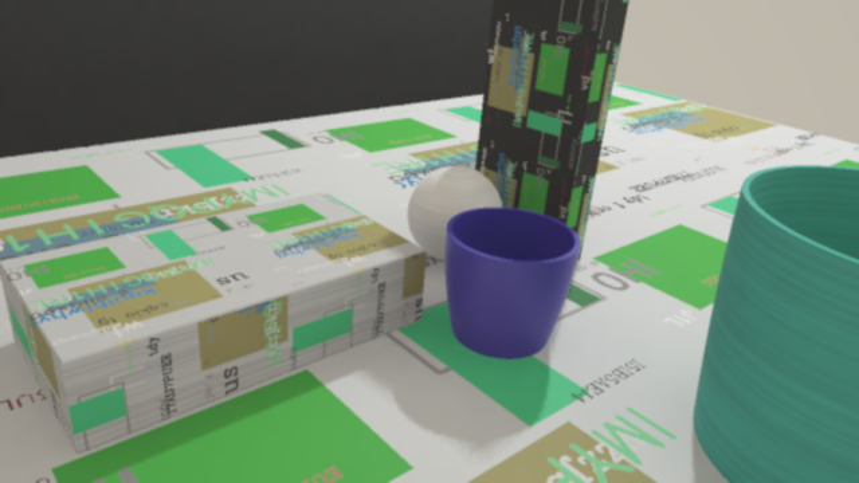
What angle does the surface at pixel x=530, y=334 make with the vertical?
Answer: 11 deg
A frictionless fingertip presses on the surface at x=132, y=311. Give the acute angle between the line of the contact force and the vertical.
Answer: 0 deg
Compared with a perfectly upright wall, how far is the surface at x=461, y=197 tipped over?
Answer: 42 deg
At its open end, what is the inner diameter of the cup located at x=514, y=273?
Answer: 58 mm
